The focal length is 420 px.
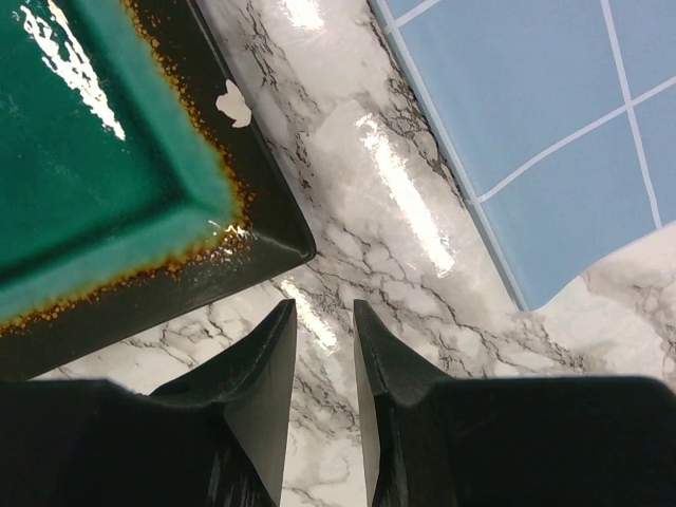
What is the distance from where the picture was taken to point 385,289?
218 millimetres

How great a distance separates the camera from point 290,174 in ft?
0.620

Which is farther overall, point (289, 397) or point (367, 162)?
point (367, 162)

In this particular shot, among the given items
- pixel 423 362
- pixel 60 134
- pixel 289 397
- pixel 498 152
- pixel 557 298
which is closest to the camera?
pixel 423 362

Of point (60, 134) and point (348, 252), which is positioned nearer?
point (60, 134)

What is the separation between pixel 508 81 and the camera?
0.176 meters

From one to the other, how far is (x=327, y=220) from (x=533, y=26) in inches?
4.69

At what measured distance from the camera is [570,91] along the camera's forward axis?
0.592 feet

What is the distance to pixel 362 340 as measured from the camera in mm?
104

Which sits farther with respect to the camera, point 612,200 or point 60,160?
point 612,200

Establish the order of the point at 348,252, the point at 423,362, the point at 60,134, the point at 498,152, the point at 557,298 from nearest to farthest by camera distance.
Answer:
the point at 423,362, the point at 60,134, the point at 498,152, the point at 348,252, the point at 557,298

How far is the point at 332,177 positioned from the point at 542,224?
10.6cm

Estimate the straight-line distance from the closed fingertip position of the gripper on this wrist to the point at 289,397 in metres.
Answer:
0.034

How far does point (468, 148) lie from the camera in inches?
7.23

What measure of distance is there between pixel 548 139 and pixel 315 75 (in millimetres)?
109

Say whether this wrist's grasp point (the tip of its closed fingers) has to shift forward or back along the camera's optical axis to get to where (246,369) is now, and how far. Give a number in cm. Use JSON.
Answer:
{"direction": "back", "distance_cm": 6.3}

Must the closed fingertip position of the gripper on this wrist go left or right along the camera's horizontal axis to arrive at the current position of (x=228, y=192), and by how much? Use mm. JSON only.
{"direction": "left", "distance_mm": 41}

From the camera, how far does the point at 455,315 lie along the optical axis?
22.9 cm

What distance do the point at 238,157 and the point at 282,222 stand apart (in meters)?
0.032

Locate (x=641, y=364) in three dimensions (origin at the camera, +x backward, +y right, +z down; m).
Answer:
(-0.256, 0.188, 0.068)

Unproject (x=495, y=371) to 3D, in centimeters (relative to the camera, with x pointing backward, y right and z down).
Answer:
(-24.8, 9.3, 7.0)

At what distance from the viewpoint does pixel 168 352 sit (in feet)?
0.737

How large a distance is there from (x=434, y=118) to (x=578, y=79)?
6.6cm

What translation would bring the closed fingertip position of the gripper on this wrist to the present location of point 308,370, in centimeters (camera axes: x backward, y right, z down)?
(-8.8, -1.2, 4.6)

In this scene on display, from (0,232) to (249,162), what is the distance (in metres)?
0.115

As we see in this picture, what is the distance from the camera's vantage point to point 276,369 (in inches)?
4.09

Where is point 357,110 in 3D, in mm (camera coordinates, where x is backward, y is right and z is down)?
(-179, 7, -63)
